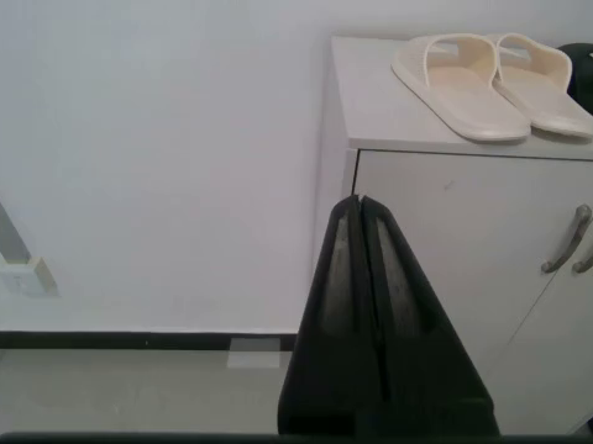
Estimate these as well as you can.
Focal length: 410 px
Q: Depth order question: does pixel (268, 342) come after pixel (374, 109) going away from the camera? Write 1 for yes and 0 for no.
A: 1
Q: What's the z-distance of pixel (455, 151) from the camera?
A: 13.3 inches.
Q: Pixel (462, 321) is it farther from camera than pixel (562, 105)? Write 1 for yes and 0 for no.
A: 1
